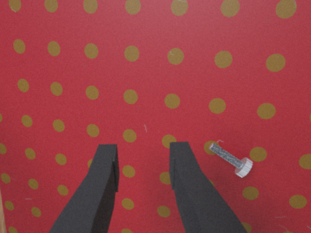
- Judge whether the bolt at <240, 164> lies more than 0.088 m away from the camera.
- Yes.
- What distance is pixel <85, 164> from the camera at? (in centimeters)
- The estimated depth of pixel <85, 164> from the camera is 23.1 cm.
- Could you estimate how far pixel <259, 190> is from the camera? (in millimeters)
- Seen from the camera, pixel <259, 190> lies at a depth of 200 mm.
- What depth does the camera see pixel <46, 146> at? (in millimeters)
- Pixel <46, 146> has a depth from the camera of 236 mm.
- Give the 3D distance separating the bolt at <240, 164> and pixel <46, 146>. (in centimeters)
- Going straight from the bolt at <240, 164> to pixel <46, 146> covers 16.9 cm.
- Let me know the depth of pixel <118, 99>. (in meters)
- The camera sees pixel <118, 99> at a depth of 0.206 m.
